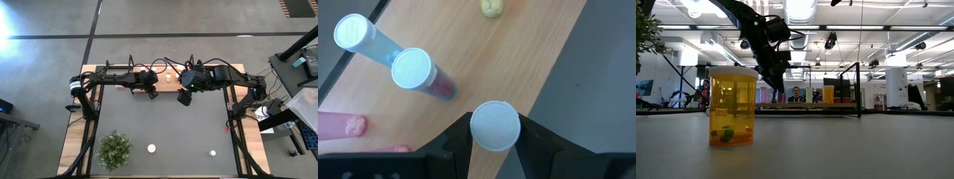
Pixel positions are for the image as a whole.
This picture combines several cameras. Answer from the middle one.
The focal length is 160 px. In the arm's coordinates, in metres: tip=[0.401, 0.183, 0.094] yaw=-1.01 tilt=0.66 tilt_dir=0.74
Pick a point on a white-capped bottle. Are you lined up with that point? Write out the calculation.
White-capped bottle: pixel (495, 125)
Spot straight below the gripper: (493, 119)
Error right in the picture ≈ 0.002 m
Error up in the picture ≈ -0.006 m
Picture right, in the arm's axes = (cos(yaw), sin(yaw)) = (cos(-1.01), sin(-1.01)) = (0.532, -0.847)
Picture up, in the arm's axes = (-sin(yaw), cos(yaw)) = (0.847, 0.532)
Move = error right · picture right + error up · picture up = 0.002 · (0.532, -0.847) + (-0.006) · (0.847, 0.532) = (-0.004, -0.005) m
New position = tip + move = (0.401, 0.183) + (-0.004, -0.005) = (0.397, 0.178) m
Distance to move = √((-0.004)² + (-0.005)²) = 0.006 m
Lined up (within 0.02 m)? 0.006 < 0.02, so yes
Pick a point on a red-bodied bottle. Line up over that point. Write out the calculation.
Red-bodied bottle: pixel (415, 72)
Spot straight below the gripper: (493, 119)
Error right in the picture ≈ -0.044 m
Error up in the picture ≈ 0.025 m
Picture right, in the arm's axes = (cos(yaw), sin(yaw)) = (cos(-1.01), sin(-1.01)) = (0.532, -0.847)
Picture up, in the arm's axes = (-sin(yaw), cos(yaw)) = (0.847, 0.532)
Move = error right · picture right + error up · picture up = -0.044 · (0.532, -0.847) + 0.025 · (0.847, 0.532) = (-0.002, 0.051) m
New position = tip + move = (0.401, 0.183) + (-0.002, 0.051) = (0.399, 0.234) m
Distance to move = √((-0.002)² + 0.051²) = 0.051 m
Lined up already (within 0.02 m)? 0.051 ≥ 0.02, so no
